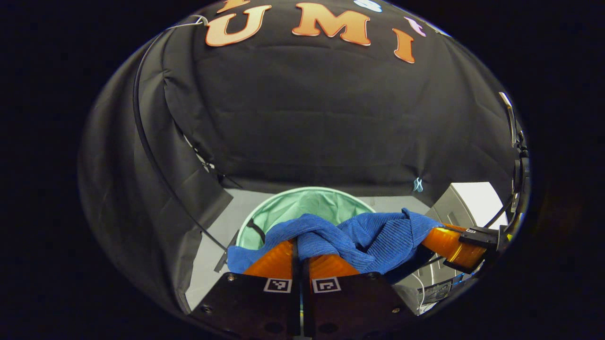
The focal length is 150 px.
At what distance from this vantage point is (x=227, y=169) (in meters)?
0.970

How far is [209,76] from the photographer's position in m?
0.495

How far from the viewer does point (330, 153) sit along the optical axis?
879 millimetres

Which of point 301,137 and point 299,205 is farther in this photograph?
point 301,137

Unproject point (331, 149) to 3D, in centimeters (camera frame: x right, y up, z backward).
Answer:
(16.9, 14.8, -86.0)

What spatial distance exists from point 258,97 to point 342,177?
2.536ft

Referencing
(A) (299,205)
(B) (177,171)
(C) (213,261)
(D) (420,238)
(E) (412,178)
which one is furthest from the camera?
(E) (412,178)

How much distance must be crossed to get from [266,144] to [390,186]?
1.000m

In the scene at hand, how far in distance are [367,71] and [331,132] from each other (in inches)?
17.05

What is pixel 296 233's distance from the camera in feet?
0.444

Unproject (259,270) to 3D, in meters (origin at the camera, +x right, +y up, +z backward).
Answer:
(-0.030, -0.077, -0.081)

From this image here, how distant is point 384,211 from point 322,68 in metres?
1.137

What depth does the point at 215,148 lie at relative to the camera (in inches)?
33.34

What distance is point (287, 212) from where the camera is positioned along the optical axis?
0.451 m

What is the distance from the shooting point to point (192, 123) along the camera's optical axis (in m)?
0.689

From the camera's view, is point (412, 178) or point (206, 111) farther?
point (412, 178)

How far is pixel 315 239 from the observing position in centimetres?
12.7

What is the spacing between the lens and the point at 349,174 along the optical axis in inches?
39.10

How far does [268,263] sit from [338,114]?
766 millimetres

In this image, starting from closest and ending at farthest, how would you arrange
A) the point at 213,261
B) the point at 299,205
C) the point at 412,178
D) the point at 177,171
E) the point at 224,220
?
the point at 299,205 < the point at 213,261 < the point at 177,171 < the point at 224,220 < the point at 412,178

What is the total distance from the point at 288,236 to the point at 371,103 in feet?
2.600

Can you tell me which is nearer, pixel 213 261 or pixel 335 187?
pixel 213 261

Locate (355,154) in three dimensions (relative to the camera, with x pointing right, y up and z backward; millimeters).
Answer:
(321, 126, -877)
